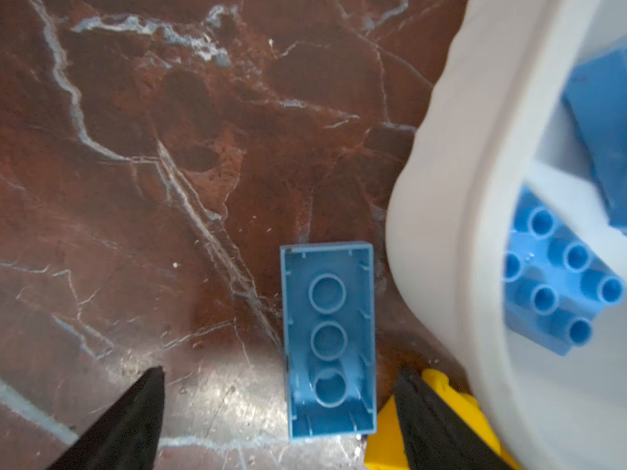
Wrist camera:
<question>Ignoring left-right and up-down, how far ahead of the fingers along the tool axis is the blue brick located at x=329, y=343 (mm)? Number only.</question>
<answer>11</answer>
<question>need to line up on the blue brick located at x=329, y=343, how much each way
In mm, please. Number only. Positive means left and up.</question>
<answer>(-18, +5)</answer>
